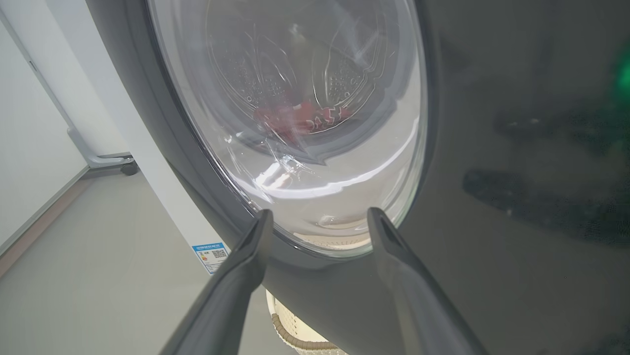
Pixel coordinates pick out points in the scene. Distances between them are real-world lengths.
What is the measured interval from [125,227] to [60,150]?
1.403ft

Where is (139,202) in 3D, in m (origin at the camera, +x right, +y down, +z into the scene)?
(-0.621, 0.088, 0.831)

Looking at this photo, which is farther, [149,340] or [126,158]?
[126,158]

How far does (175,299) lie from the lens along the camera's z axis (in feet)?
1.718

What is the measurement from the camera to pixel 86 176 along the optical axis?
97.9 centimetres

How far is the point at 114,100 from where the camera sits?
307mm

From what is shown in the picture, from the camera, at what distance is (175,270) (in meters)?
0.587

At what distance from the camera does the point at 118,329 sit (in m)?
0.472

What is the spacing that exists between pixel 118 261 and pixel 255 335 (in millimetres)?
457

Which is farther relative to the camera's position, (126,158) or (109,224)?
(126,158)

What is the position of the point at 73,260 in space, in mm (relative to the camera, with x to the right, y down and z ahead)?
(-684, 234, 634)

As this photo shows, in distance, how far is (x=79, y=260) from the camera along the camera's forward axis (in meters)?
0.635

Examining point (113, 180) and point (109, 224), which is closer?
point (109, 224)

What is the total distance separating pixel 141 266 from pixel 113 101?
19.09 inches

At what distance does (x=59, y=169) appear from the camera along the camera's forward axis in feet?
2.710

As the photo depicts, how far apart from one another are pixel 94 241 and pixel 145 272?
260mm

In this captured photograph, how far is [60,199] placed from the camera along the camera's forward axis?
33.39 inches

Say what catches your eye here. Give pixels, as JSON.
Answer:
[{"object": "door", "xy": [493, 222]}]
